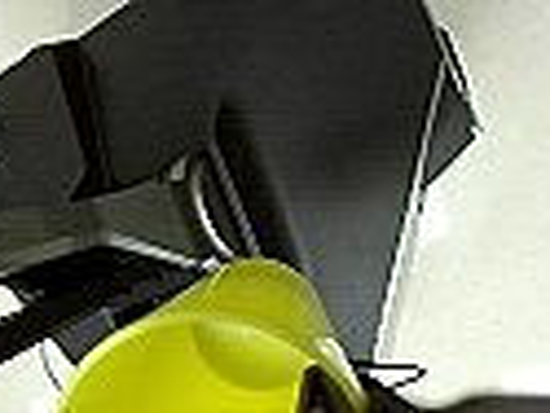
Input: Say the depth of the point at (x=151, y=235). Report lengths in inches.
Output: 11.8 inches
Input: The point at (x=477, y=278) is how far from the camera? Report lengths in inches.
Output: 25.9 inches
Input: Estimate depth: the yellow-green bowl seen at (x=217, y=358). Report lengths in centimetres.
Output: 16.7 centimetres
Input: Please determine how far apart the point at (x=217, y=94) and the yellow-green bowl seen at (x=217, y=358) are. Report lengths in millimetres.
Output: 323 millimetres
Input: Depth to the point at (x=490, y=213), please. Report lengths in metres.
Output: 0.639 metres
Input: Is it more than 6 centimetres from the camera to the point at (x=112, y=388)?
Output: Yes
